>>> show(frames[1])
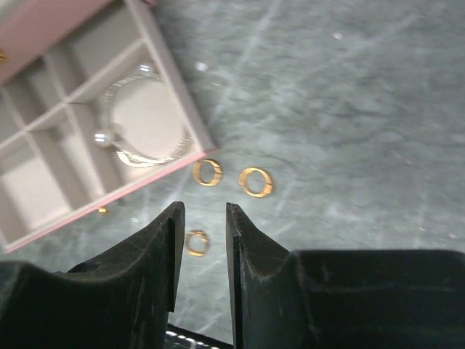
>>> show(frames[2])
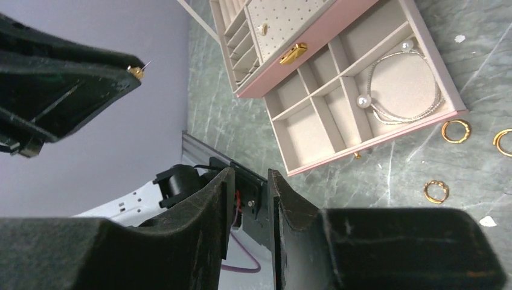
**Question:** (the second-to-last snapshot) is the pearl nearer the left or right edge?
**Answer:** left

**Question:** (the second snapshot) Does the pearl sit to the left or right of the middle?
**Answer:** right

